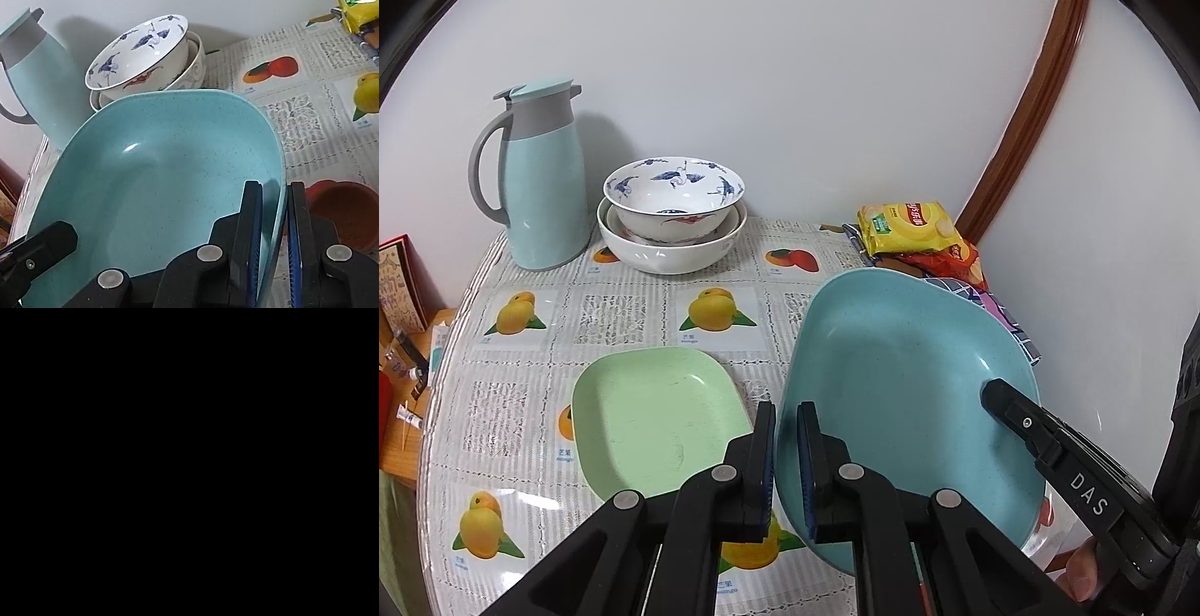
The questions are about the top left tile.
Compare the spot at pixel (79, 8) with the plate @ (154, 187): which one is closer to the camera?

the plate @ (154, 187)

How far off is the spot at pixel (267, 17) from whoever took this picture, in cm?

52 cm

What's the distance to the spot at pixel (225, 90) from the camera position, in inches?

18 in

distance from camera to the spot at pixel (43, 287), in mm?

153 mm

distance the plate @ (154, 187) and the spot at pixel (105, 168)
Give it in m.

0.04 m

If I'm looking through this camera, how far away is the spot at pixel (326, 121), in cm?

34 cm

